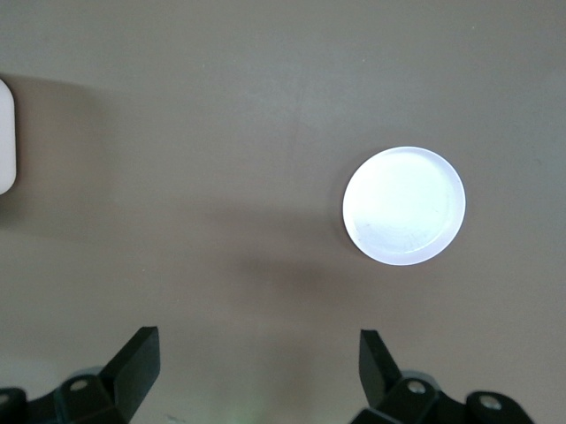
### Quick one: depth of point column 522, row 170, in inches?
Maybe 20.4 inches.

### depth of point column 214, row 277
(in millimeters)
It's roughly 583 millimeters from the lens.

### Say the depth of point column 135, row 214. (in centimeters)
Looks like 57.1 centimeters.

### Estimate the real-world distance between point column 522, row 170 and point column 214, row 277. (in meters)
Looks like 0.517 meters.

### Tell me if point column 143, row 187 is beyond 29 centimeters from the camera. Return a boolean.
true

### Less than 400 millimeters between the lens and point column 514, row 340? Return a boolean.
false

